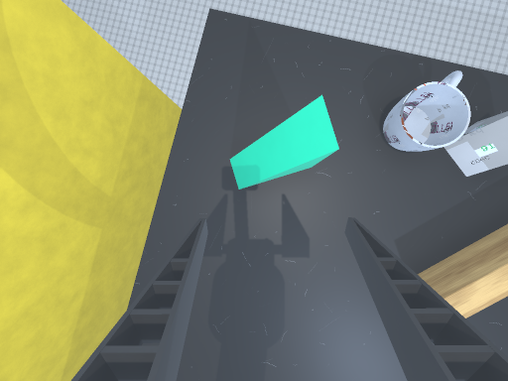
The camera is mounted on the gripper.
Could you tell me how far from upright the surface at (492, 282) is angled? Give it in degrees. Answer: about 90°
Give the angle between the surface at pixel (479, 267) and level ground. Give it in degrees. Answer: about 90°
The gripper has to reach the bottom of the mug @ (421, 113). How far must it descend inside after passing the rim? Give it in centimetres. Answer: about 5.9 centimetres
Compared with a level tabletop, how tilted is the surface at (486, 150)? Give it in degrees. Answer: about 59°
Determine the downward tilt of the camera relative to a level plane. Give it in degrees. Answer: about 85°
